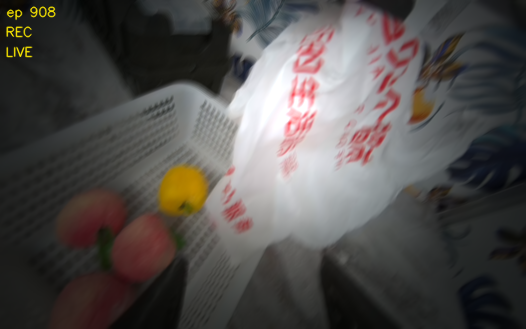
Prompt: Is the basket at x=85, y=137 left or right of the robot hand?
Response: left

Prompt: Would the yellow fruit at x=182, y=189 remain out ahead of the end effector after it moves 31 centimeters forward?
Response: No.

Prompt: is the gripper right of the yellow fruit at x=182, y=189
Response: Yes.

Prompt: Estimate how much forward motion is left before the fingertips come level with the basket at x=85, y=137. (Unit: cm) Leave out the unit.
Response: 15.2

